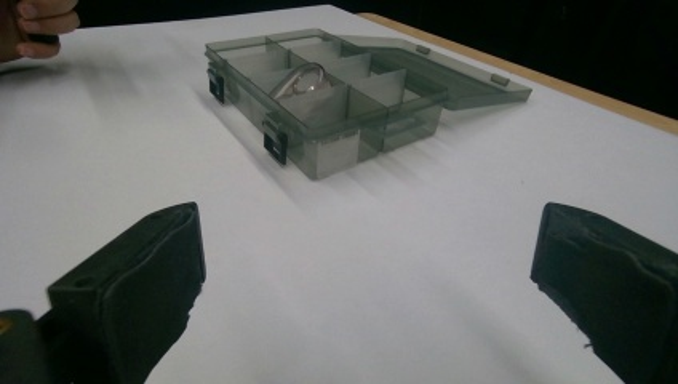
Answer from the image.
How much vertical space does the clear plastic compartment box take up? 4.3 cm
